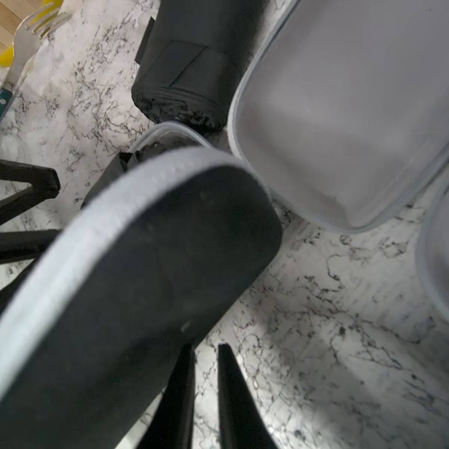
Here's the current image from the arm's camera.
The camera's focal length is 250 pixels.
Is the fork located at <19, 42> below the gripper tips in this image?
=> No
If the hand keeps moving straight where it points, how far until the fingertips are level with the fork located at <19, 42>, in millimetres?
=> 271 millimetres
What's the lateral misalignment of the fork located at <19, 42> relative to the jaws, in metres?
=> Left by 0.213 metres
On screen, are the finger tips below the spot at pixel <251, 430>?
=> No
